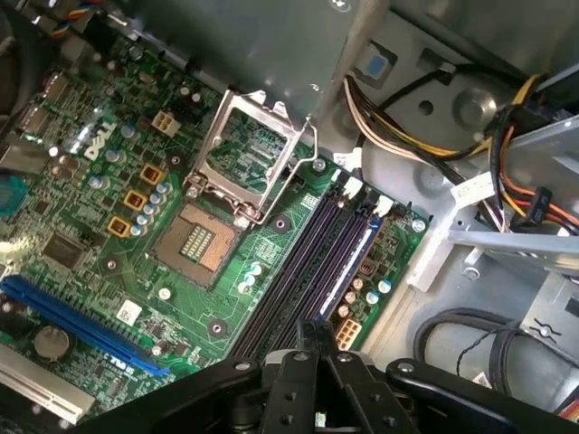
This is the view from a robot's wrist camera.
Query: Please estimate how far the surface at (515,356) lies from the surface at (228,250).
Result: 20.0 cm.
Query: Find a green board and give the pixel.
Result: (118,181)
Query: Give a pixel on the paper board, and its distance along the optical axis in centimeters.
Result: I can't find the paper board in this picture.
